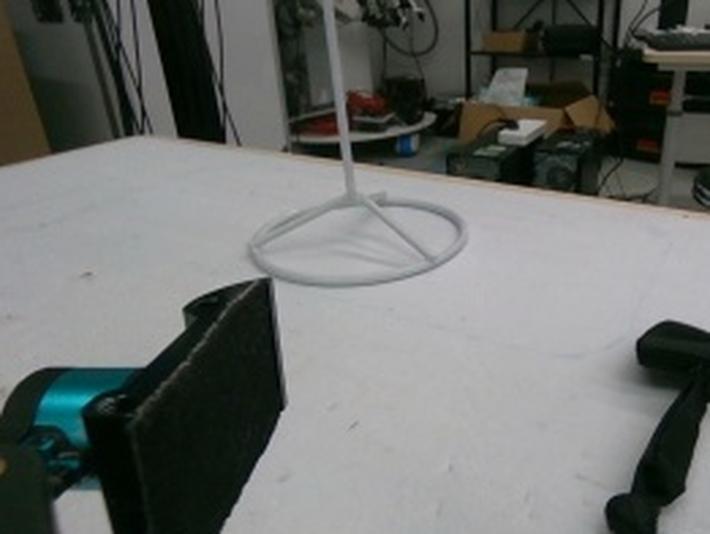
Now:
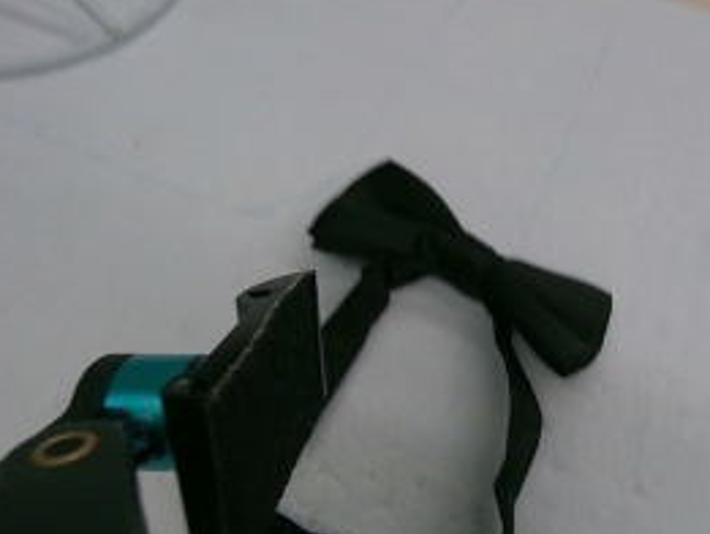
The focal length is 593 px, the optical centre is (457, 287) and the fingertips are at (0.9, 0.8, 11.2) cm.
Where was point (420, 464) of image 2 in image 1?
out of view
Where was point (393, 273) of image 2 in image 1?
[706, 383]
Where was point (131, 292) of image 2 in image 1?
[489, 403]
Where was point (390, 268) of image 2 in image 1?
[705, 378]
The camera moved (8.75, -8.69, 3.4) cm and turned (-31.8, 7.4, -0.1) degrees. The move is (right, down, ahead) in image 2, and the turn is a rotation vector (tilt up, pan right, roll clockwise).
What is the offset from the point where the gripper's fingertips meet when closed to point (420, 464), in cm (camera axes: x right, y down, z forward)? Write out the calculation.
Same point in image 1: out of view, so can't triangulate
Estimated depth ≈ 16.8 cm
Right of the camera = (x − centre x) × depth / focal length = (420 − 457) × 16.8 / 593 = -1.0 cm
Down from the camera = (y − centre y) × depth / focal length = (464 − 287) × 16.8 / 593 = 5.0 cm
Offset = (right, down, depth) − fingertips = (-1.0, 5.0, 16.8) − (0.9, 0.8, 11.2) = (-1.9, 4.2, 5.6) cm
Would closing now pinch that exact spot? no
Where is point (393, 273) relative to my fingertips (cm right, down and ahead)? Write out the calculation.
Same point in image 1: (706, 383)
Lens distortion: small
Without the rotation = (706, 383) rotated by (31.8, -7.4, 0.1) degrees = (632, 43)
Parallax in x = 632 − 393 = 239 px
Pixels from centre = 632 − 457 = 175 px
Depth = (focal length × move right − pixels from centre × move ahead) / parallax = (593 × 8.75 − 175 × 3.4) / 239 = (5188.75 − 595) / 239 = 4593.75 / 239 = 19.2 cm
Right of the camera = (x − centre x) × depth / focal length = (393 − 457) × 19.2 / 593 = -2.1 cm
Down from the camera = (y − centre y) × depth / focal length = (273 − 287) × 19.2 / 593 = -0.5 cm
Offset = (right, down, depth) − fingertips = (-2.1, -0.5, 19.2) − (0.9, 0.8, 11.2) = (-3.0, -1.3, 8.0) cm
Would closing now pinch that exact spot? no
